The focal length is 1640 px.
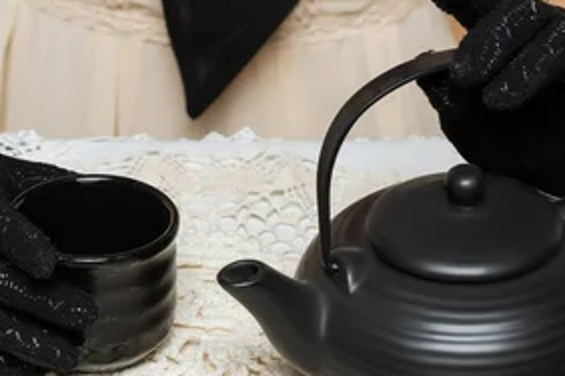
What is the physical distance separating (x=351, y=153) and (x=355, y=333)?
373 mm

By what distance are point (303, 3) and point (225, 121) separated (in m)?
0.13

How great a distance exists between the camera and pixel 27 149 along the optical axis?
1.18m

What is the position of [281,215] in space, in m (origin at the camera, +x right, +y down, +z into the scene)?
(0.00, 0.02, 1.07)

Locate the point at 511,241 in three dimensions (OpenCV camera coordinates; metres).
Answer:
(0.11, 0.03, 0.81)

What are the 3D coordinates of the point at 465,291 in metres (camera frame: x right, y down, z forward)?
(0.09, 0.05, 0.80)

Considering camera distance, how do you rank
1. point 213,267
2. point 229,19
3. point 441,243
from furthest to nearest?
point 229,19, point 213,267, point 441,243

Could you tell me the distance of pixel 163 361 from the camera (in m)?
0.91

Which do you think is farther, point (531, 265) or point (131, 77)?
point (131, 77)

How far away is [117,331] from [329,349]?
0.41ft

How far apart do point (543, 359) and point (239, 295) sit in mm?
152

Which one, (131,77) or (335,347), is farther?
(131,77)

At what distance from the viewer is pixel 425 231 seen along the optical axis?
2.66ft

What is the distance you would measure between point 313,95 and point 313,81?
0.04 ft

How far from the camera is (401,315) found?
80 centimetres

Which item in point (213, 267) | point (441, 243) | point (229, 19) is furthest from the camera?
point (229, 19)

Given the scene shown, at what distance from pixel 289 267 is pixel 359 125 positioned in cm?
56

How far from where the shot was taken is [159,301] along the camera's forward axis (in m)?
0.89

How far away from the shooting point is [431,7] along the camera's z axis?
1572mm

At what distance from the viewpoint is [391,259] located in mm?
813

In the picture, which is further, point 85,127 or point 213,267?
point 85,127

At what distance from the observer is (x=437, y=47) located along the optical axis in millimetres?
1600

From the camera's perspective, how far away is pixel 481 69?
2.96 feet
